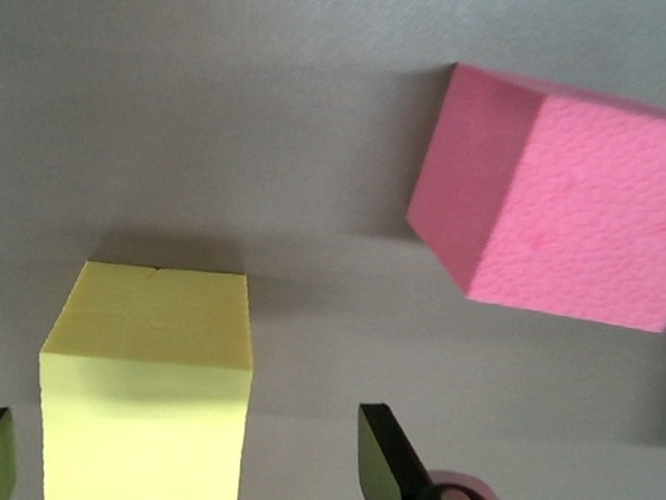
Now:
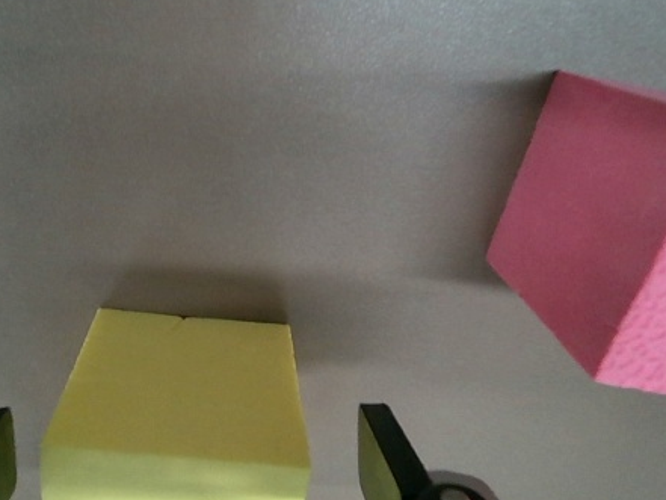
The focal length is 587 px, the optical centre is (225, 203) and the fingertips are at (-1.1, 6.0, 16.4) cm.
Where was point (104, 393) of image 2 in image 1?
[91, 320]
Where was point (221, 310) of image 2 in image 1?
[188, 262]
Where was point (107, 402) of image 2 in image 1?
[93, 326]
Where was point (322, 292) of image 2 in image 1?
[272, 247]
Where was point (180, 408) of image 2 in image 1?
[152, 331]
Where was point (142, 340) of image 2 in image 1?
[122, 284]
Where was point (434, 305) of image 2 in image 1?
[365, 258]
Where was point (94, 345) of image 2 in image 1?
[82, 287]
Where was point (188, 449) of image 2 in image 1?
[158, 356]
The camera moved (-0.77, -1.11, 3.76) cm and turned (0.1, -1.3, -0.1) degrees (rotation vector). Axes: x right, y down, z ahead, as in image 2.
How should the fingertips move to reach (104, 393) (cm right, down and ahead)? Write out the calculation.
Match in image 1: (91, 320)
Lens distortion: small
Corrected for the turn = (91, 320) rotated by (-0.1, 1.3, 0.1) degrees = (105, 320)
Disparity in y = 320 - 393 = -73 px
Pixels from centre = 320 - 203 = 117 px
Depth = (focal length * move down - pixels from centre * move ahead) / disparity = (587 * (-1.11) - 117 * 3.76) / (-73) = (-651.57 - 439.92) / (-73) = -1091.49 / (-73) = 15.0 cm
Right of the camera = (x - centre x) * depth / focal length = (104 - 225) * 15.0 / 587 = -3.1 cm
Down from the camera = (y - centre y) * depth / focal length = (393 - 203) * 15.0 / 587 = 4.9 cm
From the fingertips = (right, down, depth) - fingertips = (-3.1, 4.9, 15.0) - (-1.1, 6.0, 16.4) = (-2.0, -1.1, -1.4) cm
If I closed now, would that point be between the fingertips? maybe
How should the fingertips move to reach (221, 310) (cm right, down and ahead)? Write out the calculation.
Match in image 1: (188, 262)
Lens distortion: small
Corrected for the turn = (188, 262) rotated by (-0.1, 1.3, 0.1) degrees = (201, 263)
Disparity in y = 263 - 310 = -47 px
Pixels from centre = 263 - 203 = 60 px
Depth = (focal length * move down - pixels from centre * move ahead) / disparity = (587 * (-1.11) - 60 * 3.76) / (-47) = (-651.57 - 225.6) / (-47) = -877.17 / (-47) = 18.7 cm
Right of the camera = (x - centre x) * depth / focal length = (221 - 225) * 18.7 / 587 = -0.1 cm
Down from the camera = (y - centre y) * depth / focal length = (310 - 203) * 18.7 / 587 = 3.4 cm
From the fingertips = (right, down, depth) - fingertips = (-0.1, 3.4, 18.7) - (-1.1, 6.0, 16.4) = (1.0, -2.6, 2.3) cm
If I closed now, would that point be between the fingertips? no
